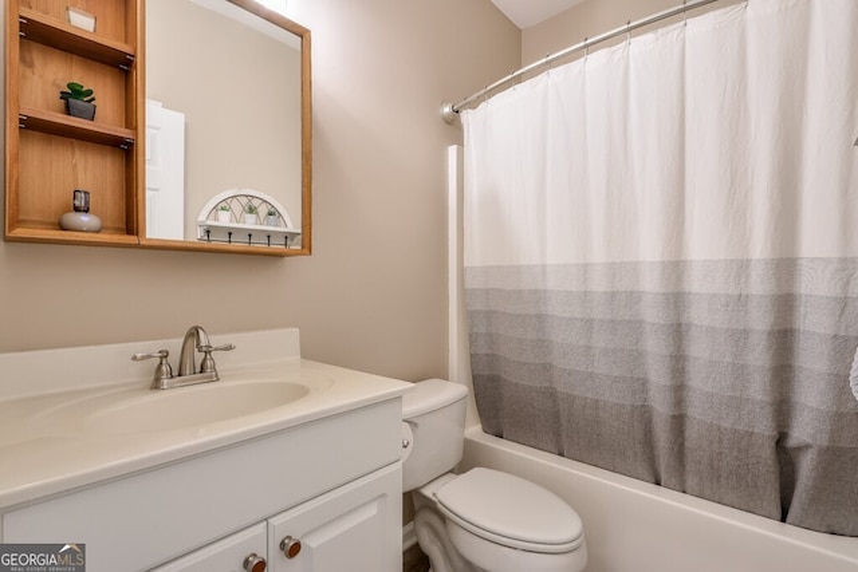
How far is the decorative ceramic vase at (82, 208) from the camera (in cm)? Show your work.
Edge pixels: (58, 222), (102, 222)
Real size: about 9.5 cm
Size in pixels = 102 - 58 = 44 px
Focal length: about 410 px
Distance from the camera = focal length * real size / size in pixels = 410 * 9.5 / 44 = 88.5 cm
